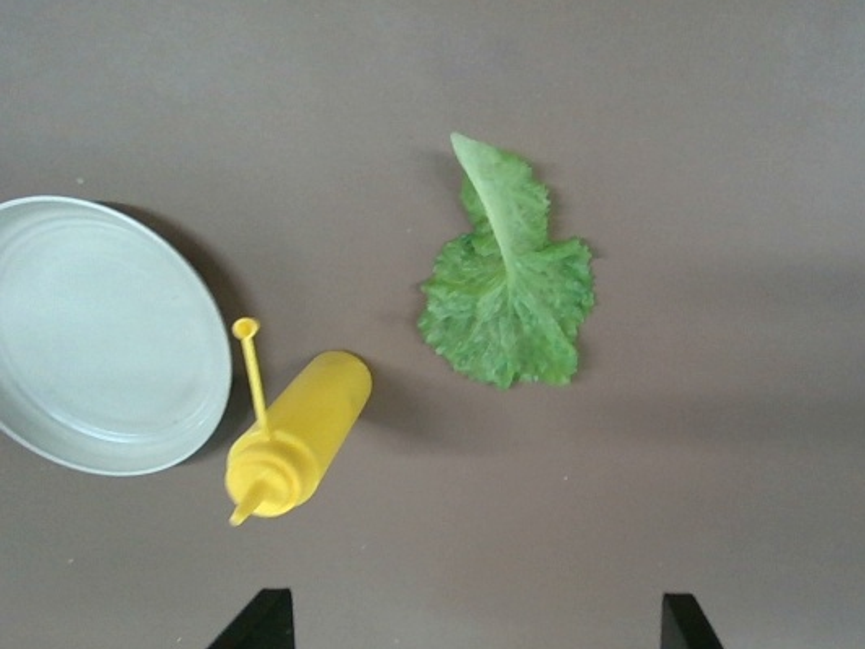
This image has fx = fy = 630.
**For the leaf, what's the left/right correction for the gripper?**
Right: 0.3 centimetres.

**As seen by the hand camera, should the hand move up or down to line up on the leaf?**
Up.

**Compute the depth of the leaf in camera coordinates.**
Around 40.5 centimetres.

